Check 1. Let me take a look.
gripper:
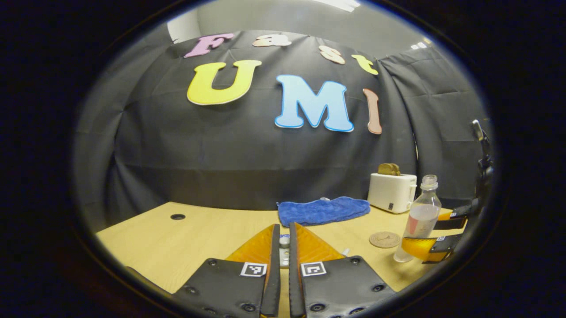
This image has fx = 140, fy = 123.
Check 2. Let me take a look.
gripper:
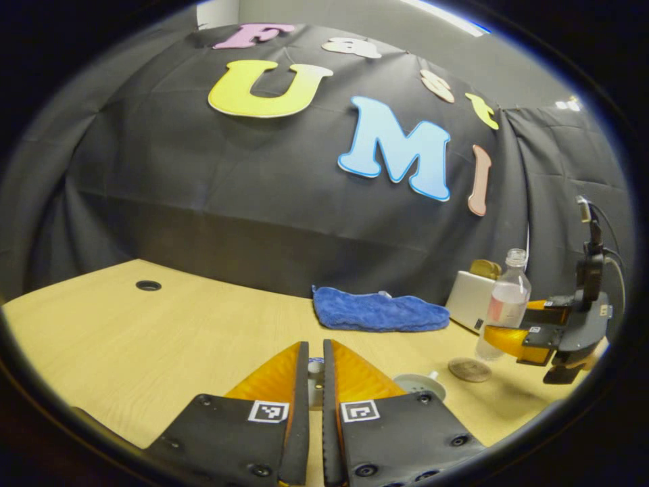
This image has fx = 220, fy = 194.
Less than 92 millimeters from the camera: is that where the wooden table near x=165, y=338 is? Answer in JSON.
{"answer": false}
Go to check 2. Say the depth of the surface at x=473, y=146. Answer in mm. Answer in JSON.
{"answer_mm": 639}
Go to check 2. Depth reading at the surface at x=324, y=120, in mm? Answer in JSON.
{"answer_mm": 536}
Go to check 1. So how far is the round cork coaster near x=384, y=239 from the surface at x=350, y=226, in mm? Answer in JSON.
{"answer_mm": 146}
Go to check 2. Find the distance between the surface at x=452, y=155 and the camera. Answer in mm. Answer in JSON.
{"answer_mm": 624}
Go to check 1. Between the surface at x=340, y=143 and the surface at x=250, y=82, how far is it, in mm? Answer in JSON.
{"answer_mm": 532}
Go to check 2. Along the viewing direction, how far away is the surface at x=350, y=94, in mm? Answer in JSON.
{"answer_mm": 554}
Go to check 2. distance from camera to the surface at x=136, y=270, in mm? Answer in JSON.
{"answer_mm": 382}
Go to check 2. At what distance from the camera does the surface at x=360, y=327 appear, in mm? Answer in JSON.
{"answer_mm": 411}
